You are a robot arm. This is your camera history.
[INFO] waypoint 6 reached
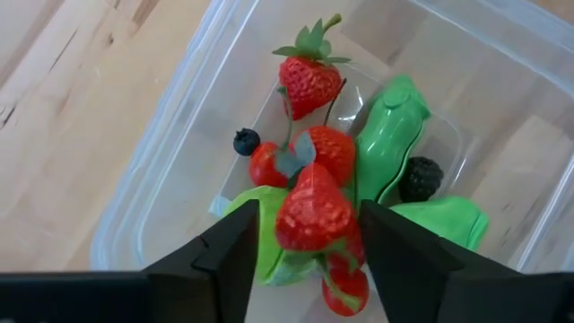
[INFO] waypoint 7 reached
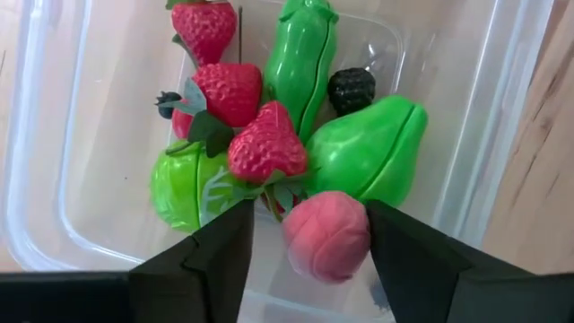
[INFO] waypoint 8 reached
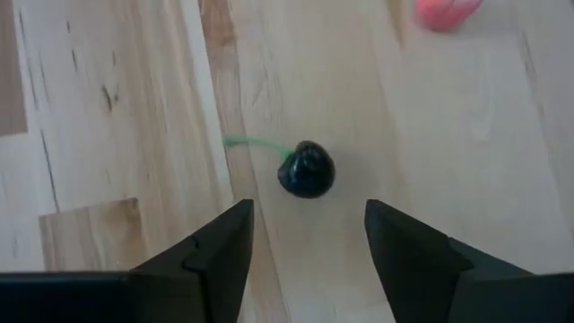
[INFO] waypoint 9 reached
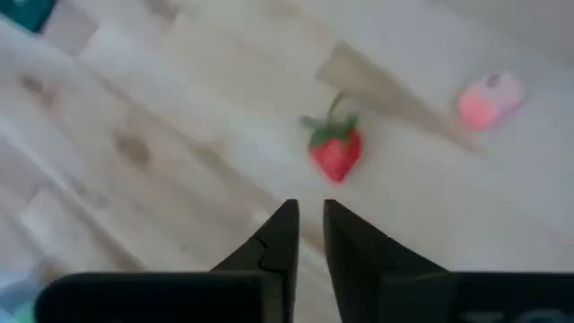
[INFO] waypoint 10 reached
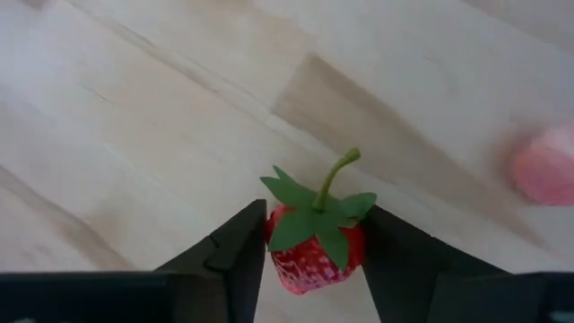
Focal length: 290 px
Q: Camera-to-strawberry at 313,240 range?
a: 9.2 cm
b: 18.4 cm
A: a: 9.2 cm
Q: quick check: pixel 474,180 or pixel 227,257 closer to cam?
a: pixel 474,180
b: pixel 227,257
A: b: pixel 227,257
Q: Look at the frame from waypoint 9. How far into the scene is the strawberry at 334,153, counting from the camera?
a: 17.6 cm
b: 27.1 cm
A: a: 17.6 cm
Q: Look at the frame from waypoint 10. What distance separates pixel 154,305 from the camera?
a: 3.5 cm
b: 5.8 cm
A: a: 3.5 cm
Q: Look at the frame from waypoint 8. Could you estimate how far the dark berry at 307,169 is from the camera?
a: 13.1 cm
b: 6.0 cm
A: a: 13.1 cm
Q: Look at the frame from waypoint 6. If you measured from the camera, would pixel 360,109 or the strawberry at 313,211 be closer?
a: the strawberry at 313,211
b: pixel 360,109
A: a: the strawberry at 313,211
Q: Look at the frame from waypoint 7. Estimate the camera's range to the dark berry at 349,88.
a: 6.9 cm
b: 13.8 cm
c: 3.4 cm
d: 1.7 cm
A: b: 13.8 cm
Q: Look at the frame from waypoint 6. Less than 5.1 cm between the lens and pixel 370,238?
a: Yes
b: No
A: b: No
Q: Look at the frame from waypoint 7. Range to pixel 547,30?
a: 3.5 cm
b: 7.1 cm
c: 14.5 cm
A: c: 14.5 cm
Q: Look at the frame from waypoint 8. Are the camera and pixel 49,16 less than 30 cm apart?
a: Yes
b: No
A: a: Yes
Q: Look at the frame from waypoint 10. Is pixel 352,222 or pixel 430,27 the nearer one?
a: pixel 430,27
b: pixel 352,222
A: b: pixel 352,222
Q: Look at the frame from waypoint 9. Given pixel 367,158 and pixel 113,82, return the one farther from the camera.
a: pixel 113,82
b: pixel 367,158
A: a: pixel 113,82
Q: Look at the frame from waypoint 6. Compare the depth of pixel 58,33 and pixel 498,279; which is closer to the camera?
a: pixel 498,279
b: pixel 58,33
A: a: pixel 498,279
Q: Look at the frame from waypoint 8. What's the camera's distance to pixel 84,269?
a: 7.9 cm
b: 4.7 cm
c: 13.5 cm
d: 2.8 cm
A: c: 13.5 cm
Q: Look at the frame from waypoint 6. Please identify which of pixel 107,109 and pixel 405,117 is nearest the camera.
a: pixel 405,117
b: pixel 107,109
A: a: pixel 405,117
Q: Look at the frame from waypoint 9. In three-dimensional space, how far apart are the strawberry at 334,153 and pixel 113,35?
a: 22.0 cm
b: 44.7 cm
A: a: 22.0 cm
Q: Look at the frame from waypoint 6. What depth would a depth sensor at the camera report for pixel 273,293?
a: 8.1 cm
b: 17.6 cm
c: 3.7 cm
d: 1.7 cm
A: b: 17.6 cm
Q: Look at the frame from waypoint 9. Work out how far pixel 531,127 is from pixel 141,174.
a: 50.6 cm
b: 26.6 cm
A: b: 26.6 cm
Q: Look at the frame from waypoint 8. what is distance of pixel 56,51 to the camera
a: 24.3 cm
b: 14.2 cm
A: b: 14.2 cm
